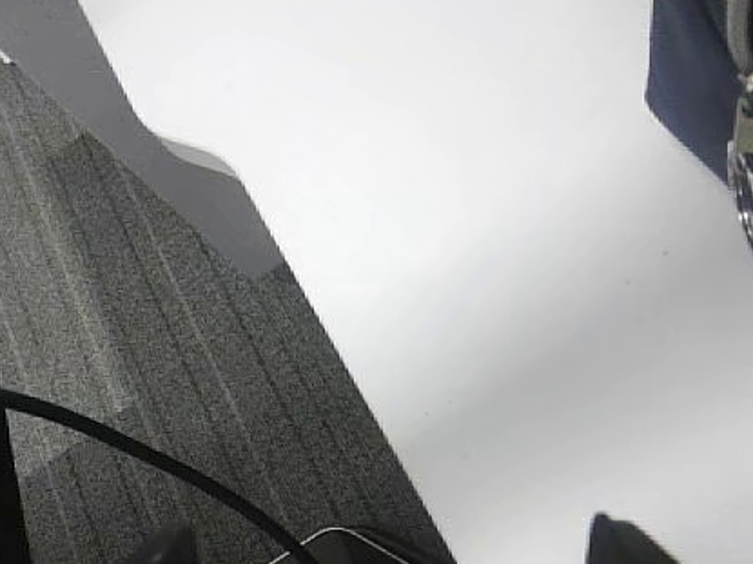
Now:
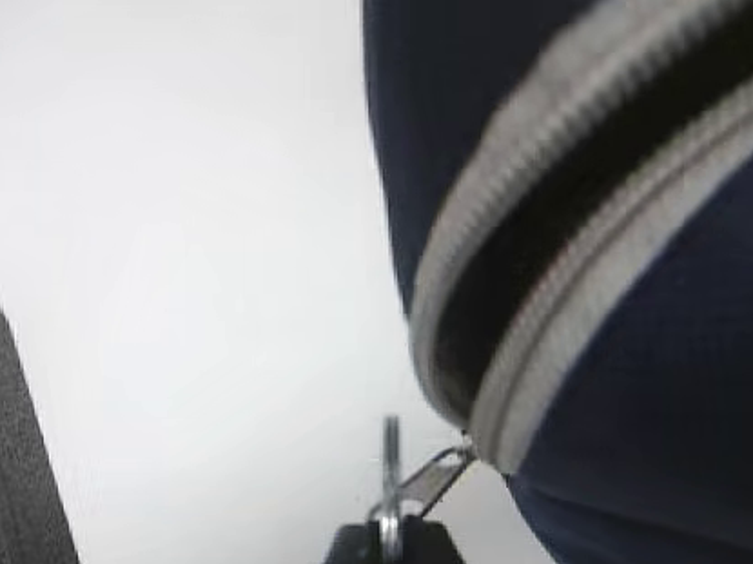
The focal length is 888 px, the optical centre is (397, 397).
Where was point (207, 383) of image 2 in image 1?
[425, 203]
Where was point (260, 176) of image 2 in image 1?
[442, 19]
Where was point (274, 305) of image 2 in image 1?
[475, 128]
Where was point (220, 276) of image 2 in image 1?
[420, 112]
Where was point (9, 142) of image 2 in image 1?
[208, 30]
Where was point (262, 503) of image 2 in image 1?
[492, 295]
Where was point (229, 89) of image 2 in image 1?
out of view
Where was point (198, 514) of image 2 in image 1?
[436, 311]
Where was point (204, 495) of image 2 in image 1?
[438, 296]
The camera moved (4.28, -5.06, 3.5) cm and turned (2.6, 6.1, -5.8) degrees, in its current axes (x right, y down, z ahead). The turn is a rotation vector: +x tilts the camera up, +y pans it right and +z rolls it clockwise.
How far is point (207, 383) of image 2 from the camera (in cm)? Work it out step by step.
In image 1: (425, 203)
Lens distortion: small
Corrected for the turn = (425, 203) rotated by (-2.6, -6.1, 5.8) degrees = (348, 244)
Parallax in x = 348 - 207 = 141 px
Pixels from centre = 348 - 397 = -49 px
Depth = (focal length · move right - pixels from centre · move ahead) / parallax = (888 · 4.28 - (-49) · 3.5) / 141 = (3800.64 - (-171.5)) / 141 = 3972.14 / 141 = 28.2 cm
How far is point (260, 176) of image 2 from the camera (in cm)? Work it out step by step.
In image 1: (442, 19)
Lens distortion: small
Corrected for the turn = (442, 19) rotated by (-2.6, -6.1, 5.8) degrees = (383, 68)
Parallax in x = 383 - 260 = 123 px
Pixels from centre = 383 - 397 = -14 px
Depth = (focal length · move right - pixels from centre · move ahead) / parallax = (888 · 4.28 - (-14) · 3.5) / 123 = (3800.64 - (-49)) / 123 = 3849.64 / 123 = 31.3 cm
